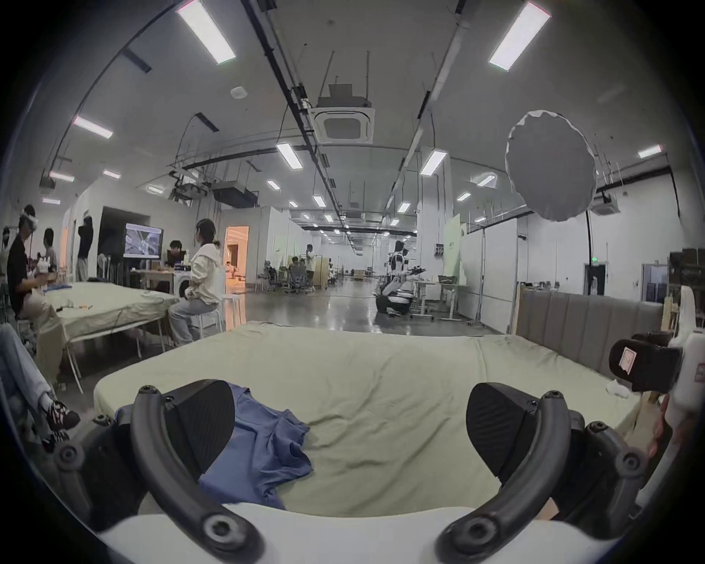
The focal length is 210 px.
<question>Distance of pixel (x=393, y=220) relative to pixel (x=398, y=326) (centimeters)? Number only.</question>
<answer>620.5</answer>
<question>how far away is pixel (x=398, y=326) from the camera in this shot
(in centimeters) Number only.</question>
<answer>343.8</answer>
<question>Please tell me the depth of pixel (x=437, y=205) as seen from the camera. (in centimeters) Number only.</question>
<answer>616.4</answer>
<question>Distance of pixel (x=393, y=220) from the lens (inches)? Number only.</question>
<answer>335.9</answer>
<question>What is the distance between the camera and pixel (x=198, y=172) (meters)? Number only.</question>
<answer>5.430</answer>
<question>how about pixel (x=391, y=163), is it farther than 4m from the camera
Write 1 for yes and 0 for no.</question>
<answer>1</answer>
